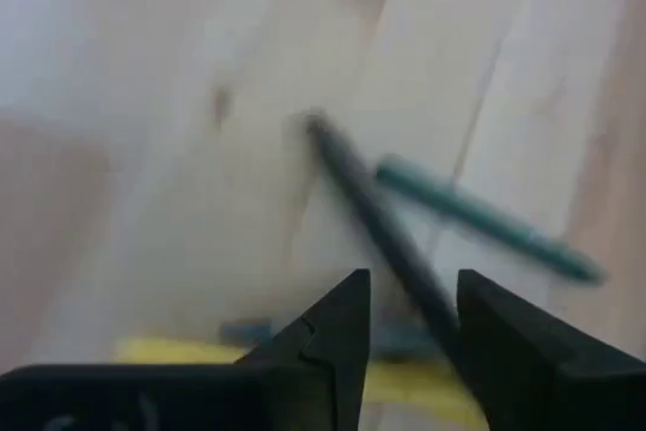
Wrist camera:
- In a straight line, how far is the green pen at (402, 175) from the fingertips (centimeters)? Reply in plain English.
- About 4 cm straight-line.
